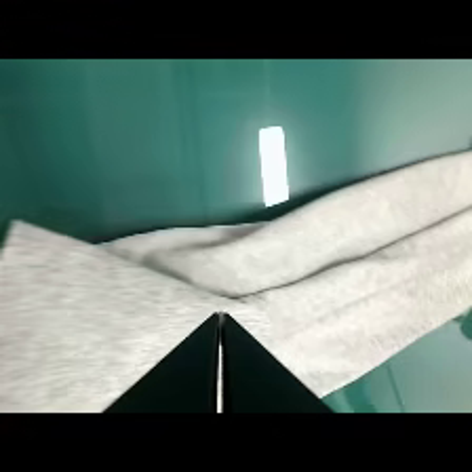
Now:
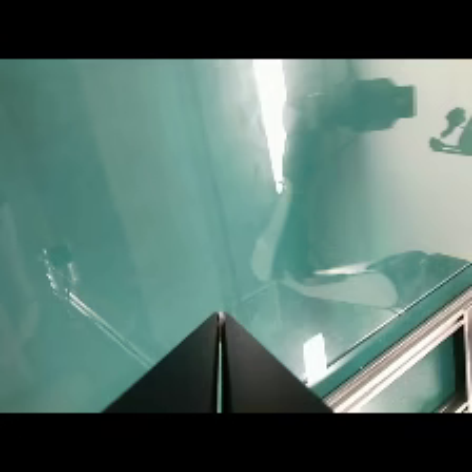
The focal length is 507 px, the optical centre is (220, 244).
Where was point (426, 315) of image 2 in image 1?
out of view
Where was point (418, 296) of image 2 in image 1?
out of view
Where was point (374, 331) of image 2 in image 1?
out of view
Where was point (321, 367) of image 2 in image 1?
out of view
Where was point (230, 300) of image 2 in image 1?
out of view
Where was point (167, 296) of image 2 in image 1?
out of view
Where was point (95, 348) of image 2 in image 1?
out of view
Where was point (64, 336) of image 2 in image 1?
out of view
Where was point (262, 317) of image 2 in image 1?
out of view
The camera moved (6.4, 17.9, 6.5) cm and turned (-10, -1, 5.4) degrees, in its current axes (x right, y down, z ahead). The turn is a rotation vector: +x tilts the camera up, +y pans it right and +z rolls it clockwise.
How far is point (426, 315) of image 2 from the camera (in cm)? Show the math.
Match in image 1: out of view, so can't triangulate
Depth: about 52.9 cm
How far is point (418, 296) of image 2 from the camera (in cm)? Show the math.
Match in image 1: out of view, so can't triangulate
Depth: about 51.2 cm
